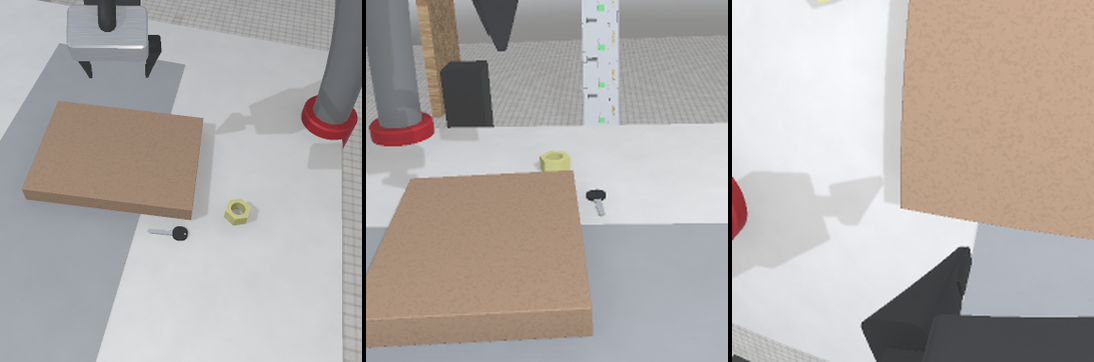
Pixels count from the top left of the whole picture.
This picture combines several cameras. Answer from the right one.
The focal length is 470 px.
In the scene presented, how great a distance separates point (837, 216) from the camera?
41.1 cm

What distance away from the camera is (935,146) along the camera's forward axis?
1.033 ft

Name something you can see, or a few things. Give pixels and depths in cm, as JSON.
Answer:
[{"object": "box", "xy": [1076, 103], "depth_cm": 27.1}]

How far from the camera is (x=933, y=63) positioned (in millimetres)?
286

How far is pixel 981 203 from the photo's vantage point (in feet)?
1.074

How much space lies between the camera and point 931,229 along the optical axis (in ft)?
1.274

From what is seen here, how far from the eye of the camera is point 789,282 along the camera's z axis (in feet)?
1.571

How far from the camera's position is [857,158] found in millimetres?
373

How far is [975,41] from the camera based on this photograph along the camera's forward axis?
0.887 ft
